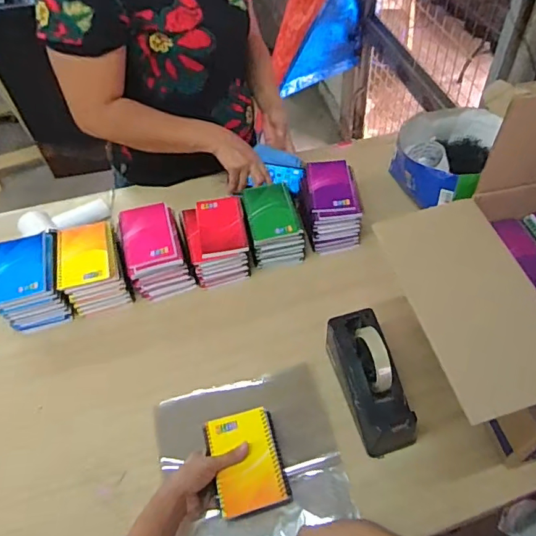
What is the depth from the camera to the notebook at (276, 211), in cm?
91.1
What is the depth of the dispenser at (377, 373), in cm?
73.9
